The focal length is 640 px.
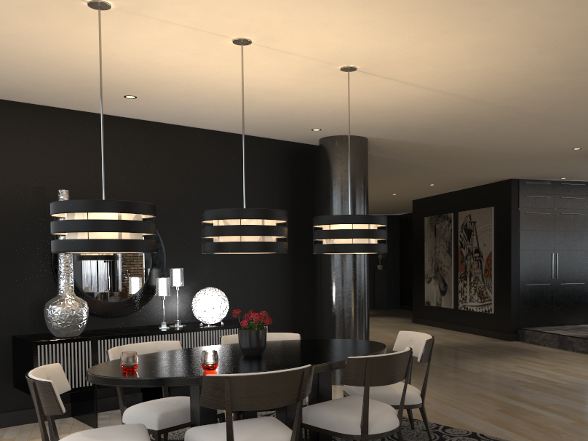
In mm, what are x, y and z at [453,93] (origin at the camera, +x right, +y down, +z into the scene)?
(1313, -1040, 5378)

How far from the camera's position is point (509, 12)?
3.68m

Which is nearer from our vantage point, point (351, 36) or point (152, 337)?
point (351, 36)

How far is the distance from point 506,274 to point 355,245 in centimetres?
718

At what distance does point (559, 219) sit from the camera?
35.8 feet

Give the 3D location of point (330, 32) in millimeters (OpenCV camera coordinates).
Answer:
(220, -1123, 4000)

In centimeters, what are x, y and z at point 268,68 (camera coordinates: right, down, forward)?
(-18, -107, 471)

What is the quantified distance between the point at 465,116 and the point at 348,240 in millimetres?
2459

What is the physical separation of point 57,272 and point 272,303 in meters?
2.36

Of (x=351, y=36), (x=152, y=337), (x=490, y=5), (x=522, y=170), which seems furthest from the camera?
(x=522, y=170)

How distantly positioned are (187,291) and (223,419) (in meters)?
2.40

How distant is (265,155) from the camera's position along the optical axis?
23.6ft

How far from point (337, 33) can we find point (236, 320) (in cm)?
348

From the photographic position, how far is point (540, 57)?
4.46 m

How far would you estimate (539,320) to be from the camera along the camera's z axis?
35.0ft

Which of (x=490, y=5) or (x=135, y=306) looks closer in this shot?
(x=490, y=5)

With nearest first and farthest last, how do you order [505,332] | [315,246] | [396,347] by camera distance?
[315,246] → [396,347] → [505,332]

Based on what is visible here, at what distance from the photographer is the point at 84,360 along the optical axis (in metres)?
5.21

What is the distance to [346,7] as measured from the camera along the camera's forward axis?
363 centimetres

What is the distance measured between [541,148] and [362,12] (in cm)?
503

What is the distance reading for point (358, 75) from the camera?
488 cm

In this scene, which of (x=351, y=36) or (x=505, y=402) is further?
(x=505, y=402)

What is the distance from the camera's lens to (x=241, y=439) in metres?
3.29
